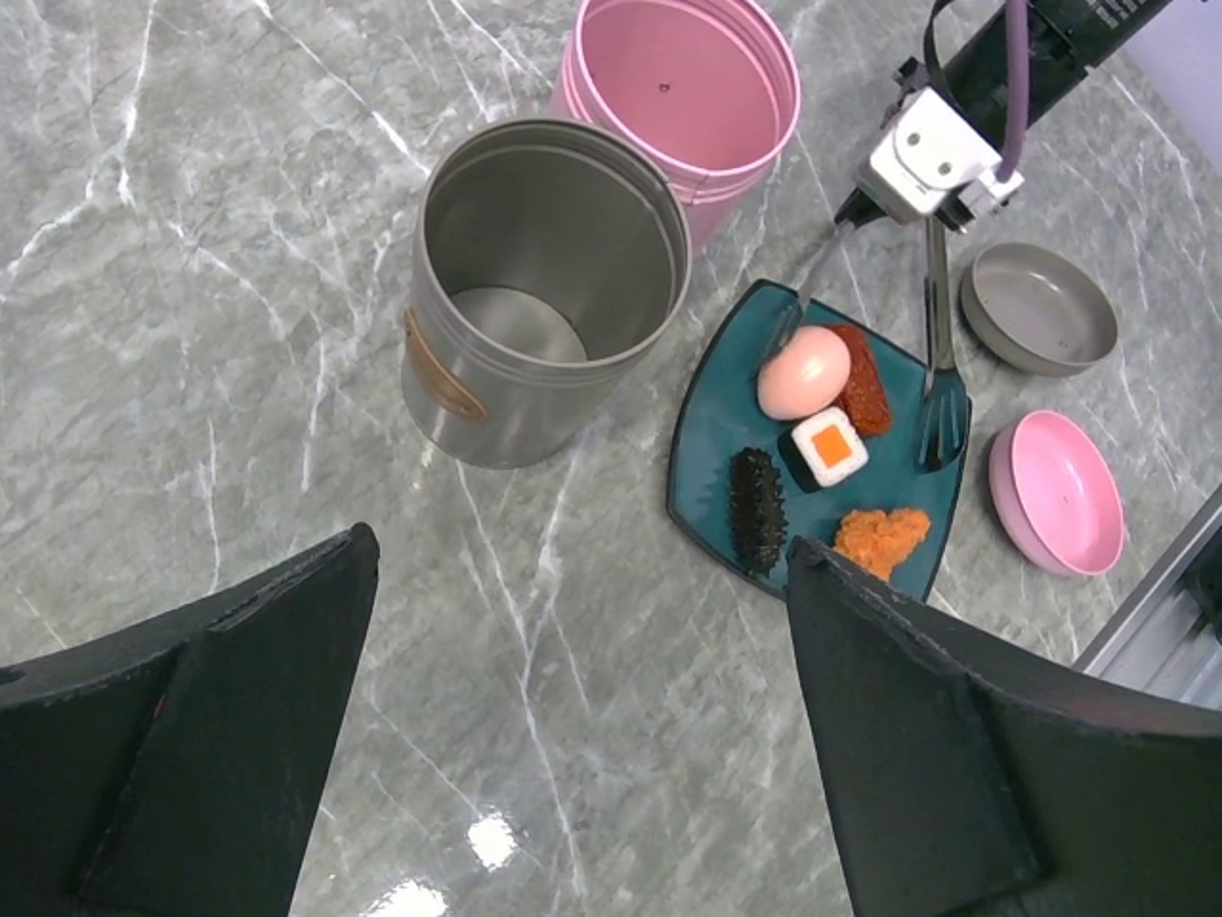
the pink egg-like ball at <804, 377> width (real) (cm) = 4.2
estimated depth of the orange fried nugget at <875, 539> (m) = 0.426
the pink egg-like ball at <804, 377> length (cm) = 6.2
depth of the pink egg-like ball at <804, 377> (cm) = 42.7
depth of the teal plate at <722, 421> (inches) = 17.2
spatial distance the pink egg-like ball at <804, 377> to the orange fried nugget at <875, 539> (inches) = 4.0
